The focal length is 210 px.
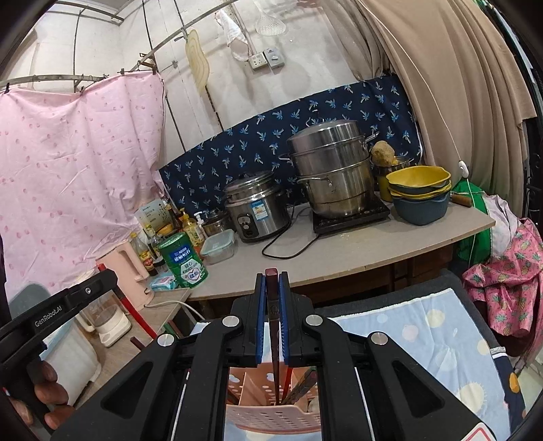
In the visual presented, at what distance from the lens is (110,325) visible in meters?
0.477

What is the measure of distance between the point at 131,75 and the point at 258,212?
44.52 inches

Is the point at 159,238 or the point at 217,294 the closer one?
the point at 217,294

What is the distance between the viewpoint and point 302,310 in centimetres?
8.6

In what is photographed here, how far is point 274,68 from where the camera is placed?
0.898m

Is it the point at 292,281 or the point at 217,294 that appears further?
the point at 217,294

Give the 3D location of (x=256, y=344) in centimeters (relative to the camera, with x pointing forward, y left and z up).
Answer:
(7.0, 0.6, -4.3)

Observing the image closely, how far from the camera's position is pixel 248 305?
3.57 inches

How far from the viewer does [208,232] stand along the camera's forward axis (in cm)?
105.9

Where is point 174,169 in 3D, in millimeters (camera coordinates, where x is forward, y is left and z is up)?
(1117, 583, 348)

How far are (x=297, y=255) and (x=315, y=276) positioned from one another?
14.2cm

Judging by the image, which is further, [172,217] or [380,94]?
[172,217]

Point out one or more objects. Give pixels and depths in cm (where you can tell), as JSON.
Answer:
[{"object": "dark brown chopstick", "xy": [275, 366]}, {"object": "light blue patterned cloth", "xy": [424, 339], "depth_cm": 26.6}, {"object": "pink perforated utensil holder", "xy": [272, 419]}]

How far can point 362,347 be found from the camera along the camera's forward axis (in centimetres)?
6.7

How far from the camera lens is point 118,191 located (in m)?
0.846

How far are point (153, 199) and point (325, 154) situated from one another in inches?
40.00

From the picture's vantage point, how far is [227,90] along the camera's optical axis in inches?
38.71

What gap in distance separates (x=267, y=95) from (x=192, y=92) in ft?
1.523
